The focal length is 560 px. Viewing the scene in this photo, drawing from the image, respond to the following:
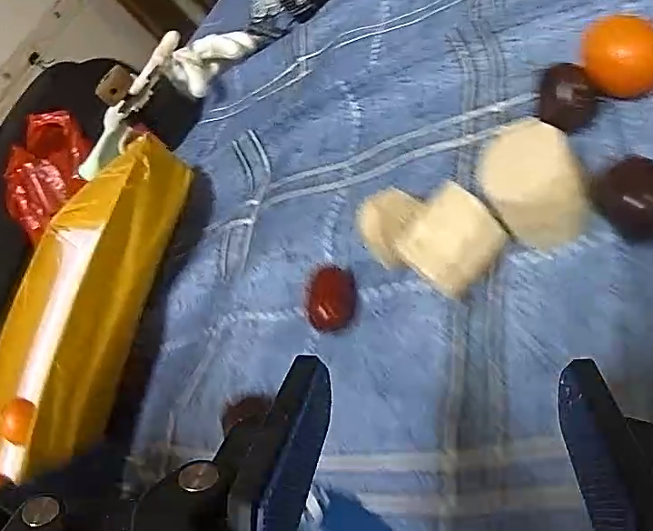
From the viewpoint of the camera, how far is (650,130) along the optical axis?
0.172 m

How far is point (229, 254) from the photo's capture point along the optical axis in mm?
317

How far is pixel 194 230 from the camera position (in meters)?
0.363

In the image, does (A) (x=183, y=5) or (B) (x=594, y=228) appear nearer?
(B) (x=594, y=228)

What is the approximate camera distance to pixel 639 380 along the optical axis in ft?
0.439

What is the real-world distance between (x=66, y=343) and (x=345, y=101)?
0.207 metres

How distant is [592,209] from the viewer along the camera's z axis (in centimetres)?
17.2

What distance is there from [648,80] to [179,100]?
0.402 meters

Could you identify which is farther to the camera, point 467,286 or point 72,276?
point 72,276

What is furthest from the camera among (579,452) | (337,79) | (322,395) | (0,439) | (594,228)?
(0,439)

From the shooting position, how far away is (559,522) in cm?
12.9

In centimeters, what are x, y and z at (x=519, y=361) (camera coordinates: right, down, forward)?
(5.9, 3.1, 16.5)

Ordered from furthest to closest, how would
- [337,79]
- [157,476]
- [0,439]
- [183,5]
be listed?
[183,5]
[0,439]
[337,79]
[157,476]

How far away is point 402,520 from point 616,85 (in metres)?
0.172

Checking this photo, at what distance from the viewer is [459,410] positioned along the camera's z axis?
17.1cm

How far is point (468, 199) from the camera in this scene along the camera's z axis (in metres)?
0.182

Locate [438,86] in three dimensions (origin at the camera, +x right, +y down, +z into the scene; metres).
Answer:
(0.055, -0.091, 0.271)

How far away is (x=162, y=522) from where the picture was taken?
0.074 metres

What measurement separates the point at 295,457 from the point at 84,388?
0.221 m

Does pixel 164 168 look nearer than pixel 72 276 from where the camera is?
Yes

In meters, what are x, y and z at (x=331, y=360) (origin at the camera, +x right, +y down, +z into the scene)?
(0.002, 0.038, 0.221)

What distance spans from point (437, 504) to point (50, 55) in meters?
1.836

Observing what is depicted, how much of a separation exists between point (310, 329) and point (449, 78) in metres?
0.143
